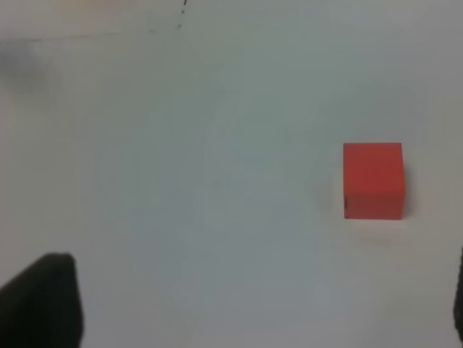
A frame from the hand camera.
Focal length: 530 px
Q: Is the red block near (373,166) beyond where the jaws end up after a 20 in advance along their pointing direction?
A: nope
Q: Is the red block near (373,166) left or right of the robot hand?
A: right
